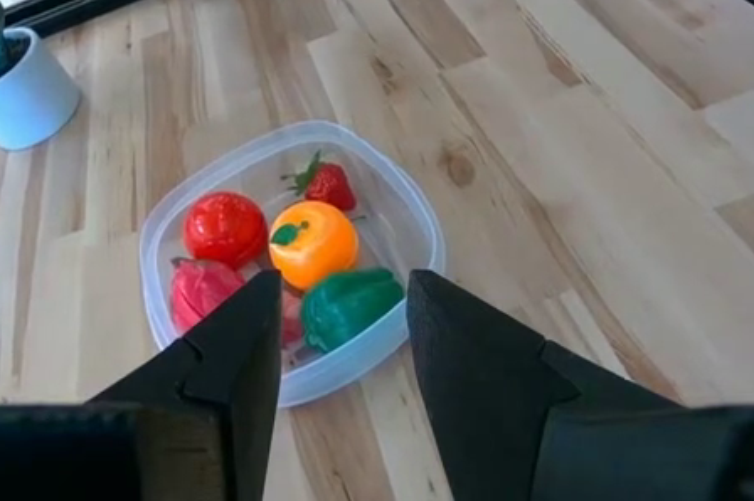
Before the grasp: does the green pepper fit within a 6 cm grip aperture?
yes
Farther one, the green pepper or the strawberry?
strawberry
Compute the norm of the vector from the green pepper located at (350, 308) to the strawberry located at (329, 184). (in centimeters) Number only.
10.6
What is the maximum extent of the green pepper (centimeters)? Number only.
5.7
